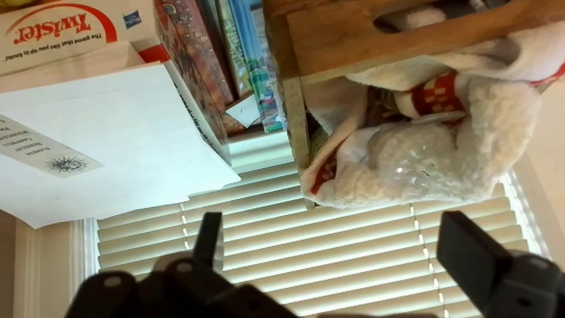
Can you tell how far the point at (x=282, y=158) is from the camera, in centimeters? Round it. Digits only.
56

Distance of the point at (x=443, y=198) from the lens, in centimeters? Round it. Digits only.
28

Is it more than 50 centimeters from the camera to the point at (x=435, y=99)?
no

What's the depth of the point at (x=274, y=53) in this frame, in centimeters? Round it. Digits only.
24

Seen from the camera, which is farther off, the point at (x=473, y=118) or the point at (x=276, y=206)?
point at (x=276, y=206)

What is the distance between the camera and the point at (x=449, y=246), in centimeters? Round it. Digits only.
15

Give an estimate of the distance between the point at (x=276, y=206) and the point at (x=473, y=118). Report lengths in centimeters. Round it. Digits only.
34

